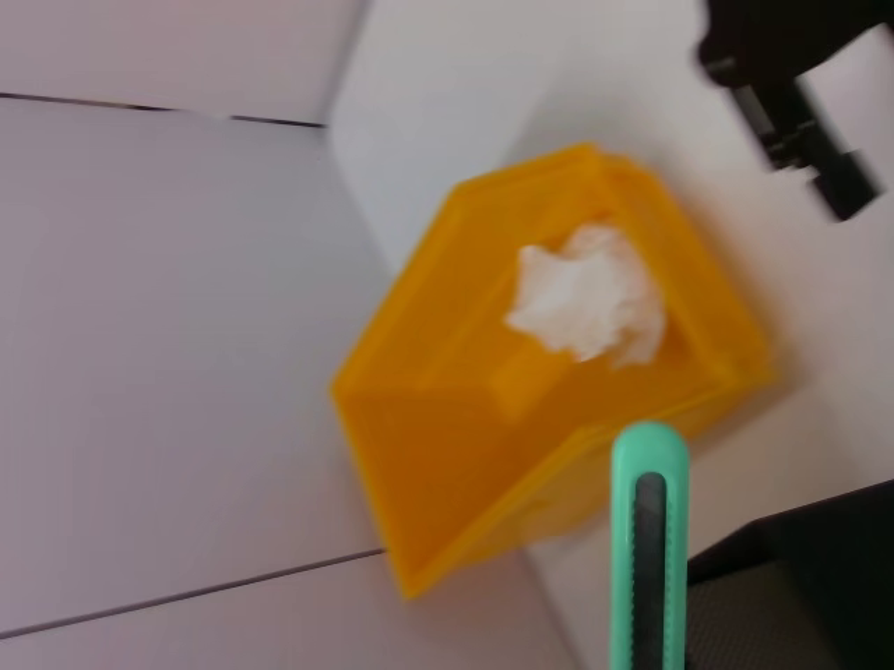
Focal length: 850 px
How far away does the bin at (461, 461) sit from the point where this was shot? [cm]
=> ~52.8 centimetres.
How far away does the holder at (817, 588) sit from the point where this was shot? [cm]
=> ~27.9 centimetres.
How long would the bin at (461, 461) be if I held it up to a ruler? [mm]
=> ~235 millimetres.
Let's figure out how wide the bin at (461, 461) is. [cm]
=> ~15.2 centimetres.
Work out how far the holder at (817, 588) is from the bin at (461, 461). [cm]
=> ~27.2 centimetres.
